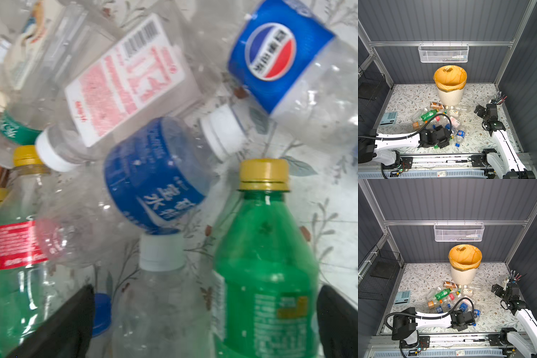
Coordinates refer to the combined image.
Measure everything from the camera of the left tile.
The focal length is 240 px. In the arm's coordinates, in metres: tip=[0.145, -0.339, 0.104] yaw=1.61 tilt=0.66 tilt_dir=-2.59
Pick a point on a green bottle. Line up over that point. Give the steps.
Green bottle: pixel (265, 274)
Going straight down, the gripper lands at: (226, 271)
Offset right in the image: about 0.021 m
Offset up in the image: about 0.002 m
Image right, in the arm's axes = (cos(yaw), sin(yaw)) = (cos(1.61), sin(1.61)) = (-0.039, 0.999)
Image up, in the arm's axes = (-sin(yaw), cos(yaw)) = (-0.999, -0.039)
Move = offset right * image right + offset up * image up = 0.021 * (-0.039, 0.999) + 0.002 * (-0.999, -0.039) = (-0.003, 0.021) m
Target = tip + move = (0.145, -0.339) + (-0.003, 0.021) = (0.142, -0.318) m
Length of the move = sqrt((-0.003)^2 + 0.021^2) = 0.021 m
Lined up before the move (within 0.02 m)? 0.021 >= 0.02, so no
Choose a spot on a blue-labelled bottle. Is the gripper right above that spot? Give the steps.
Blue-labelled bottle: pixel (306, 74)
Going straight down, the gripper lands at: (226, 271)
Offset right in the image: about 0.044 m
Offset up in the image: about 0.096 m
Image right, in the arm's axes = (cos(yaw), sin(yaw)) = (cos(1.61), sin(1.61)) = (-0.039, 0.999)
Image up, in the arm's axes = (-sin(yaw), cos(yaw)) = (-0.999, -0.039)
Move = offset right * image right + offset up * image up = 0.044 * (-0.039, 0.999) + 0.096 * (-0.999, -0.039) = (-0.098, 0.040) m
Target = tip + move = (0.145, -0.339) + (-0.098, 0.040) = (0.047, -0.299) m
Length of the move = sqrt((-0.098)^2 + 0.040^2) = 0.106 m
Lined up (within 0.02 m)? 0.106 >= 0.02, so no
